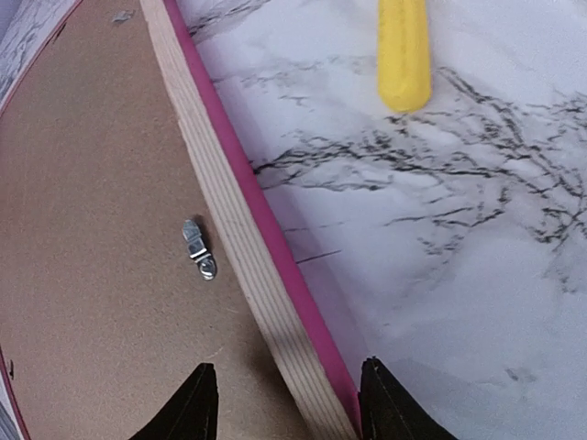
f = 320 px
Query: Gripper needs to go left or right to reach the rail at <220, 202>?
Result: left
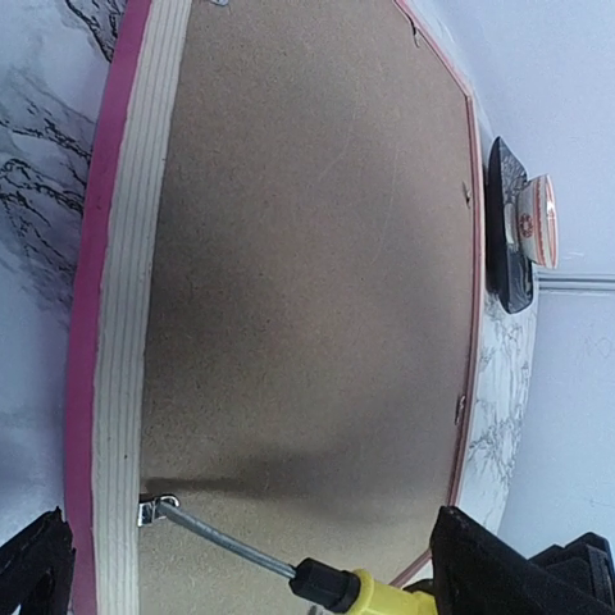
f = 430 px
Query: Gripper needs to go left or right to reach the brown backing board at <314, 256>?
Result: right
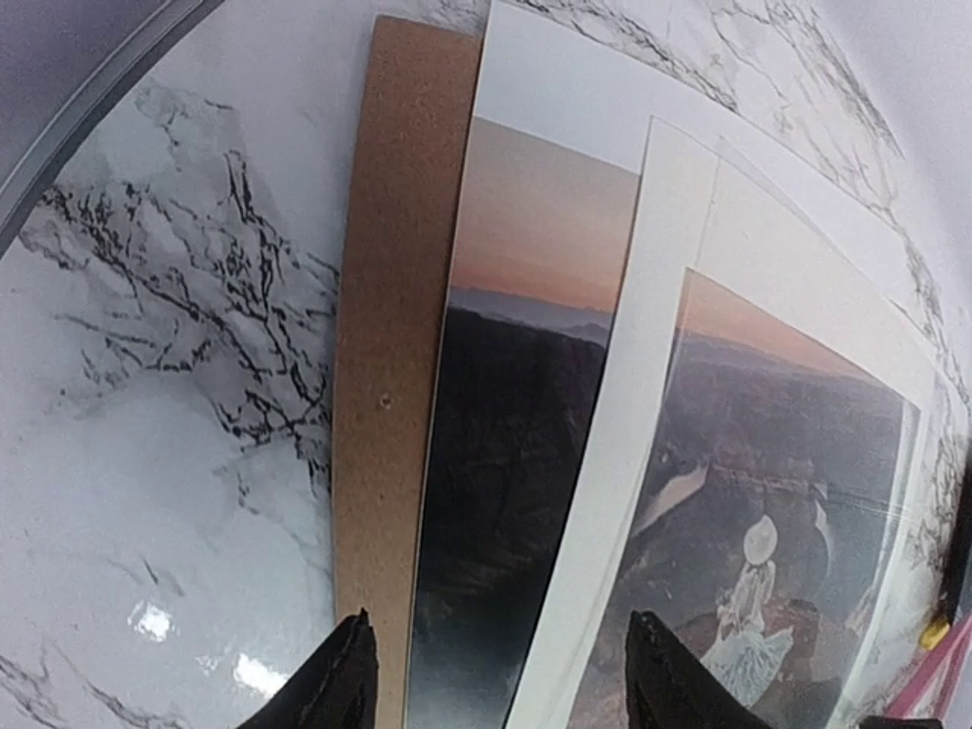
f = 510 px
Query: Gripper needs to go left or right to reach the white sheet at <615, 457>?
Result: right
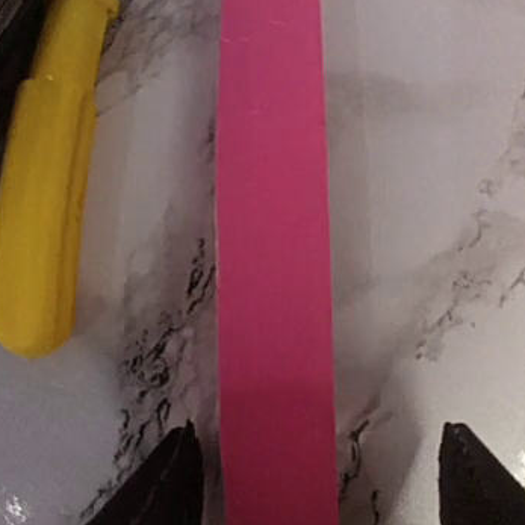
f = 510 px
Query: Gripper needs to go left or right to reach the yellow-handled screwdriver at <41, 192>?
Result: left
